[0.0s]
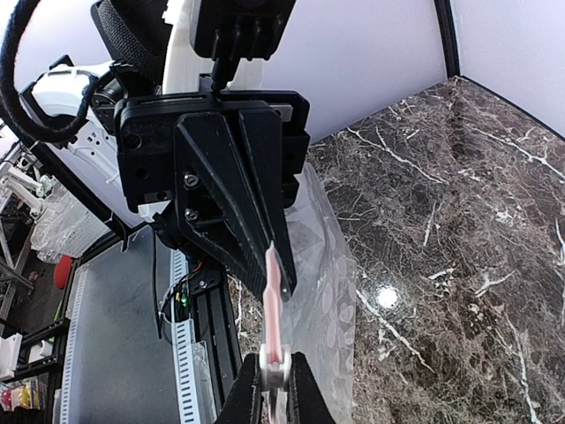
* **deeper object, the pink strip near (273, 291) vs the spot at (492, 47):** spot at (492, 47)
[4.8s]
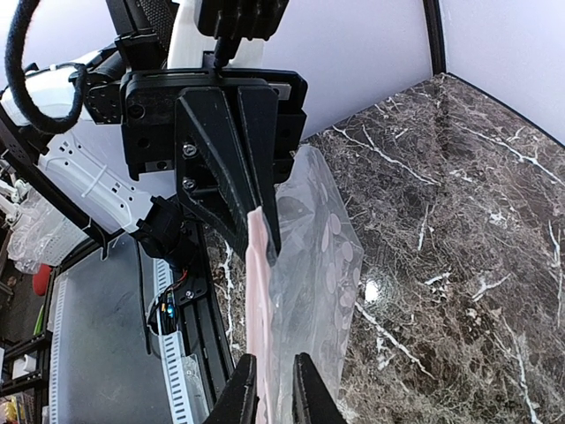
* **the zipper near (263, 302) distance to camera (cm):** 10
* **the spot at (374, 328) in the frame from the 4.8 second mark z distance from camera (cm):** 37
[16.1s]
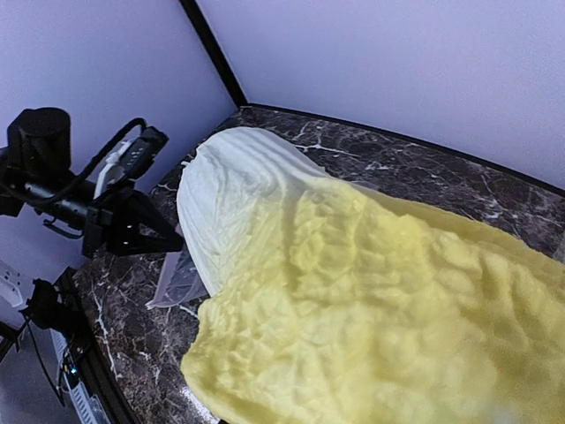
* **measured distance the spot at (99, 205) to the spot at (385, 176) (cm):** 45
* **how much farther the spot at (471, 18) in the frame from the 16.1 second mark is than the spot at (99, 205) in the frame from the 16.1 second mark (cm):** 5
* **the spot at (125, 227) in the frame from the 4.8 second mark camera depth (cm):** 44
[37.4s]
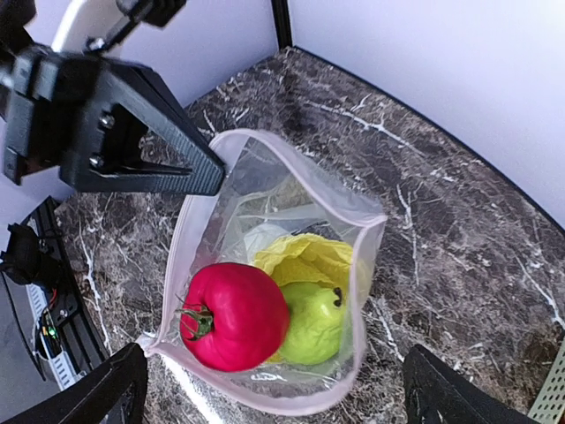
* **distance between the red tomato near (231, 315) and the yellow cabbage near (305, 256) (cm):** 10
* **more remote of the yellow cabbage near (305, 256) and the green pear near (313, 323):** yellow cabbage
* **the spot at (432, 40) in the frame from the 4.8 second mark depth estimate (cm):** 62
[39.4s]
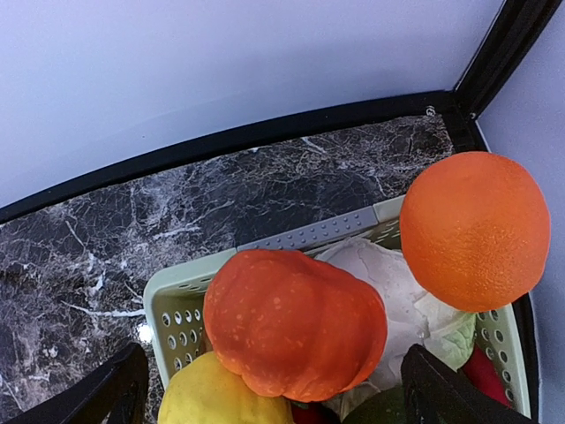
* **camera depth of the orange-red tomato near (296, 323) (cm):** 10
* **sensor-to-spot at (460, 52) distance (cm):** 22
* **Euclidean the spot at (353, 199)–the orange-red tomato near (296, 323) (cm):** 17
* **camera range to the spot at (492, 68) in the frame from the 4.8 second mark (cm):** 50
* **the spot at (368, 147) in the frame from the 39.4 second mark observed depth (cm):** 26
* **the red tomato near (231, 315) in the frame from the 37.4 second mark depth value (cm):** 17
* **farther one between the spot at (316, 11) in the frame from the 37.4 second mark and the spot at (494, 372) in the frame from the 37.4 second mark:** spot at (316, 11) in the frame from the 37.4 second mark
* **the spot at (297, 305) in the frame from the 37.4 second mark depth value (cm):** 21
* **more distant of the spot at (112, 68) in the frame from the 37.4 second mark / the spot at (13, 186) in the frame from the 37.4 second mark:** spot at (13, 186) in the frame from the 37.4 second mark
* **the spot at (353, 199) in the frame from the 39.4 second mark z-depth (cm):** 25
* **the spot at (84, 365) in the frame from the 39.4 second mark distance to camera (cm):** 24
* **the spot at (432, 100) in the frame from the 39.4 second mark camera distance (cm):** 28
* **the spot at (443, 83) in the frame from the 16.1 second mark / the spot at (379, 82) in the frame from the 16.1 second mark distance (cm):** 13
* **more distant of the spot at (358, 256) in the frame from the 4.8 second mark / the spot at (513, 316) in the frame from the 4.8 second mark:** spot at (358, 256) in the frame from the 4.8 second mark
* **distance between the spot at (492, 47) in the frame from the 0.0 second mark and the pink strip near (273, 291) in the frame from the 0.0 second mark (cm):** 75
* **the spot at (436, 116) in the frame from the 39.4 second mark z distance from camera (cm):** 26
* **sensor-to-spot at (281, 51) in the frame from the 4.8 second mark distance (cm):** 56
